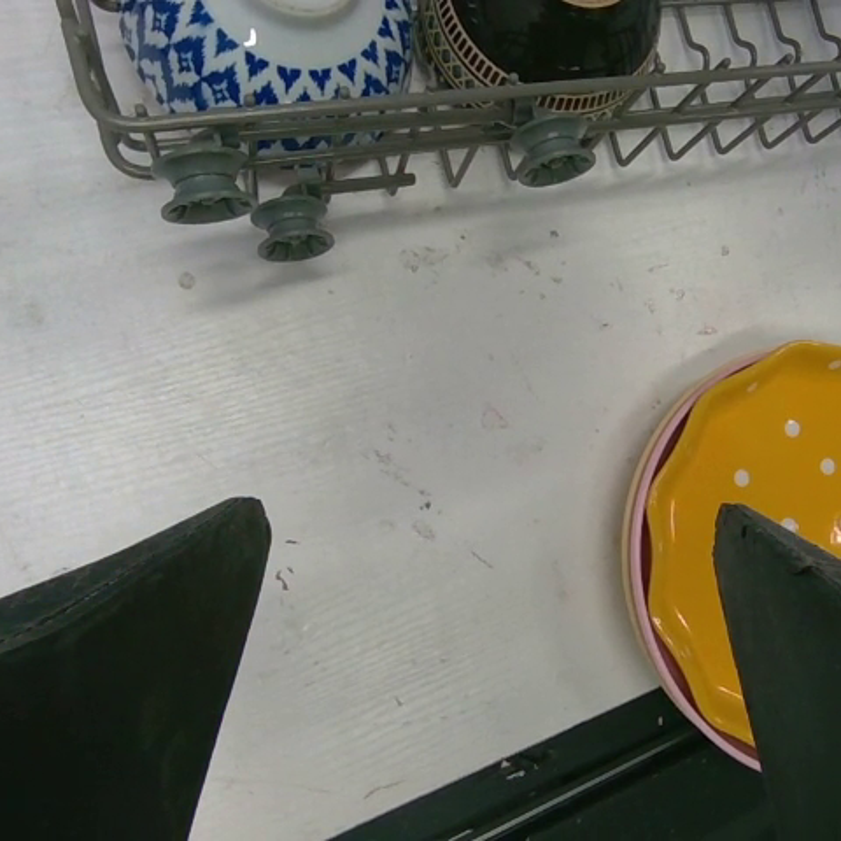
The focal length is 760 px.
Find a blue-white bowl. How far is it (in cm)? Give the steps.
Position in the image: (221, 53)
Endpoints: (130, 56), (410, 56)
Size in the image = 410 − 130 = 280 px
Physical size ≈ 10.5 cm
Depth = focal length × physical size / size in the image = 760 × 10.5 / 280 = 28.5 cm
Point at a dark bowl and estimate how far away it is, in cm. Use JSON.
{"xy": [552, 39], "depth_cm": 30.6}
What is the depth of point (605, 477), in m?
0.363
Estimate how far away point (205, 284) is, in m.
0.316
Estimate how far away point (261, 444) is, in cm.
31.7
